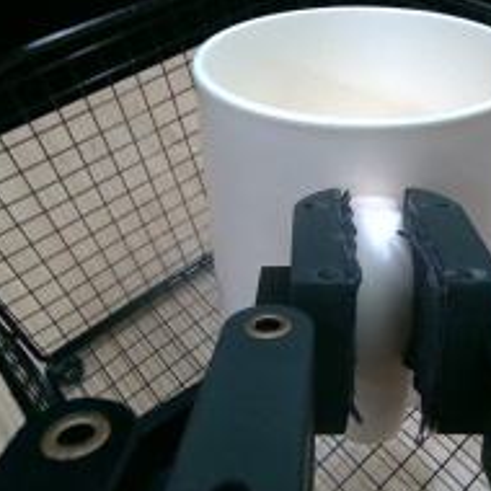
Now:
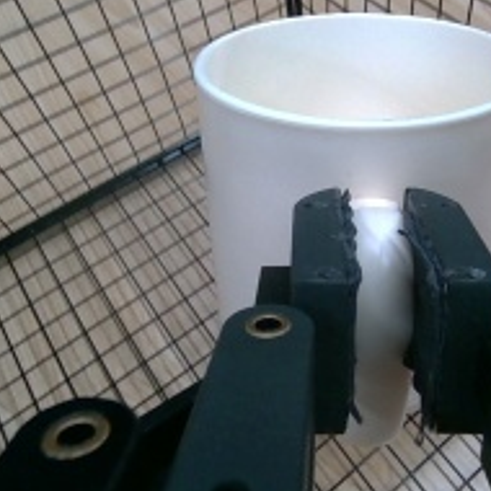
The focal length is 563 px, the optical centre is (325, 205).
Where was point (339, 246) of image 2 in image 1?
on the gripper
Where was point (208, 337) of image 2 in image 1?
hidden
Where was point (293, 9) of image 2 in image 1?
hidden
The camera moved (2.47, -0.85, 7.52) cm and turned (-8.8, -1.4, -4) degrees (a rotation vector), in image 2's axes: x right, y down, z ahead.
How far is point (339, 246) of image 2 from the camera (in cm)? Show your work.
Match in image 1: it moves with the camera, so can't triangulate
Estimated depth ~ 7.9 cm
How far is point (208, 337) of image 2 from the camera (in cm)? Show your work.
Match in image 1: hidden, so can't triangulate
Estimated depth ~ 21.7 cm
